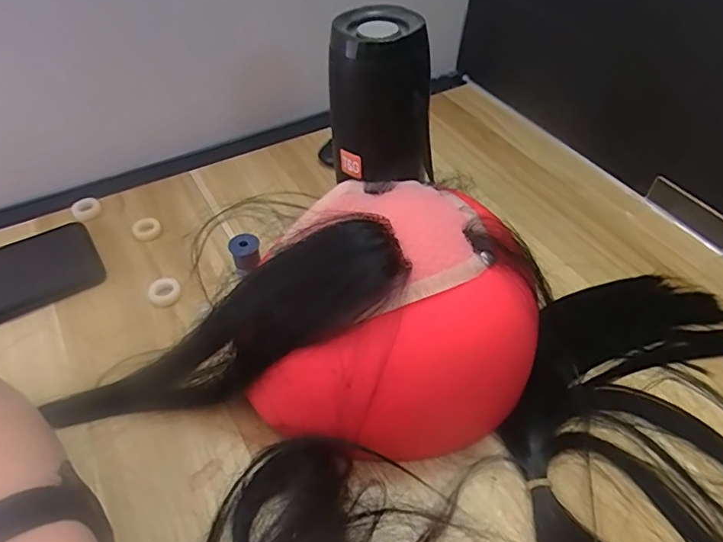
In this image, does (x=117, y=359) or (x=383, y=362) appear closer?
(x=383, y=362)

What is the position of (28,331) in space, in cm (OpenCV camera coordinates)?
(-24.6, 4.4, 38.6)

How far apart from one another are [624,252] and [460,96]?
28.2 cm

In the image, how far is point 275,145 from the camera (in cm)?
54.4

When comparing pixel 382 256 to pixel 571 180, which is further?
pixel 571 180

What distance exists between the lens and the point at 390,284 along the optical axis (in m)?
0.26

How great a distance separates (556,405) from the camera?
34.2 centimetres

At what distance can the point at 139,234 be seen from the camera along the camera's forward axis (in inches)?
17.72

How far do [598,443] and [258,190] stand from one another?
35.4cm

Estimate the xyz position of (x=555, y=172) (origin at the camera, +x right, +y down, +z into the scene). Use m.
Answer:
(0.200, -0.101, 0.528)

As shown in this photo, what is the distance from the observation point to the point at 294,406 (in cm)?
28.3

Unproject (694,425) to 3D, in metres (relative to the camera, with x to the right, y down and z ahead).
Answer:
(0.219, 0.102, 0.339)

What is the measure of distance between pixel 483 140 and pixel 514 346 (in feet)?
1.05

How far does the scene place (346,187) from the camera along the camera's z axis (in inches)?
11.92

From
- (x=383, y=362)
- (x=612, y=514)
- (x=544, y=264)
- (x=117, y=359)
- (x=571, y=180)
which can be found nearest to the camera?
(x=383, y=362)

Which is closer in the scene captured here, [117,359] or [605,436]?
[605,436]

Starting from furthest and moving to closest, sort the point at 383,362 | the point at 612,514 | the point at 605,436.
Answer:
the point at 605,436
the point at 612,514
the point at 383,362

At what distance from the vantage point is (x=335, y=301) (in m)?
0.27

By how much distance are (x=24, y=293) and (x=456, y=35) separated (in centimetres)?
51.2

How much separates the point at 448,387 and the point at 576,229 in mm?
257

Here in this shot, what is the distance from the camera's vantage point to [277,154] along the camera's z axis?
0.53 metres

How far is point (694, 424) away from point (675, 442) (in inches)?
0.89

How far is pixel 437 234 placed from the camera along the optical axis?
28.1 centimetres
